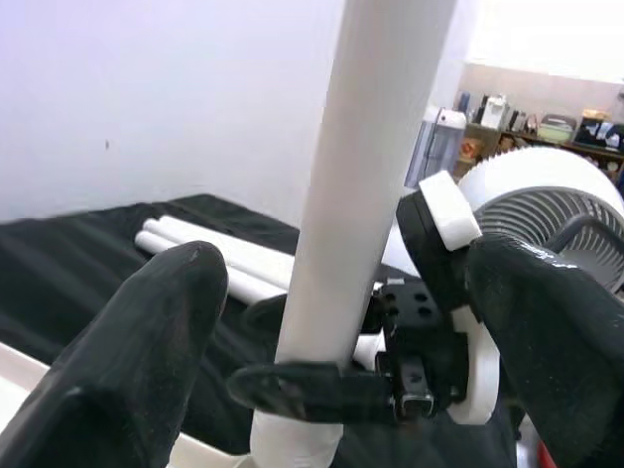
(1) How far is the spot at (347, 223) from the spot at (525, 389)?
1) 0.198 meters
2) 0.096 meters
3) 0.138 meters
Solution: 2
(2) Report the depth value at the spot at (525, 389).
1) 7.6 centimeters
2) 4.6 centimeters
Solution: 1
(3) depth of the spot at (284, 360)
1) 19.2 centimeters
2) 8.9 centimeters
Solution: 1
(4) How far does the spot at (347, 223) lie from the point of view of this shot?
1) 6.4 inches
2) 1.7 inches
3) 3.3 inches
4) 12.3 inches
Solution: 1
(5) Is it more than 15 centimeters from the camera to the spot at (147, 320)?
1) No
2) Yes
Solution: 1
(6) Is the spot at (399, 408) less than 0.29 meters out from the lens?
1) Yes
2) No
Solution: 1
